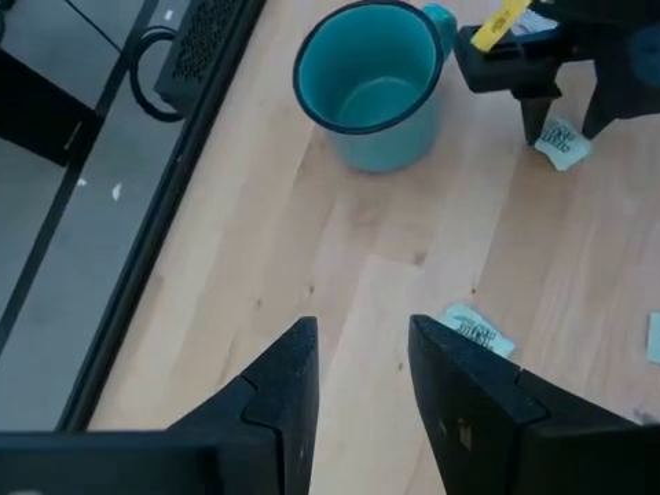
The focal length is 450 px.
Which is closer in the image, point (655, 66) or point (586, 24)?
point (655, 66)

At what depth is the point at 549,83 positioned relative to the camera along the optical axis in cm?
30.6

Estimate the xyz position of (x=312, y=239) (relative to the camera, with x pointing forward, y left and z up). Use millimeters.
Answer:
(410, 16, 7)

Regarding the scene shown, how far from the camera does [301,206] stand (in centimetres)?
42.2

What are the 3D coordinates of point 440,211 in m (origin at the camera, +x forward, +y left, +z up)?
(0.387, -0.095, 0.031)

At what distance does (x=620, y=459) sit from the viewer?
1.62 inches

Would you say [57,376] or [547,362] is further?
[57,376]

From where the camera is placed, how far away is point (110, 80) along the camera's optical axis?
166.9 cm

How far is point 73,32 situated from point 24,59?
0.252 metres

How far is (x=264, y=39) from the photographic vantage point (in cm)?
48.2

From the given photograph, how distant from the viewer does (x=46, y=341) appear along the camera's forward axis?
4.755ft

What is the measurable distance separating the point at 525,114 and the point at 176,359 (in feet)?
1.196

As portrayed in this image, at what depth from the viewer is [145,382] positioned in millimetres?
416

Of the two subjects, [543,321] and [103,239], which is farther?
[103,239]

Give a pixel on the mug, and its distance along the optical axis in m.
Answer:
(371, 83), 0.415 m

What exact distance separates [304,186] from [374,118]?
0.090 metres

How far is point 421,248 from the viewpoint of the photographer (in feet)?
1.258

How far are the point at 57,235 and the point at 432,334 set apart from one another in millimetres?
1760
